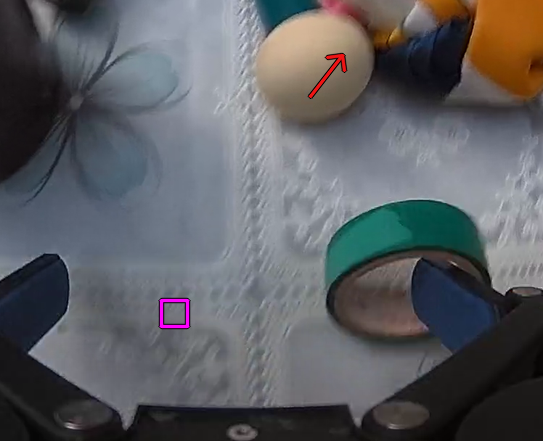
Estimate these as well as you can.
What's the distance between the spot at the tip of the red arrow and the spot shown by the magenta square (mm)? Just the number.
99
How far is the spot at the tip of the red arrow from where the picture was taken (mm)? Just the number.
164
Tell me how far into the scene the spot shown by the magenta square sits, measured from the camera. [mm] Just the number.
175
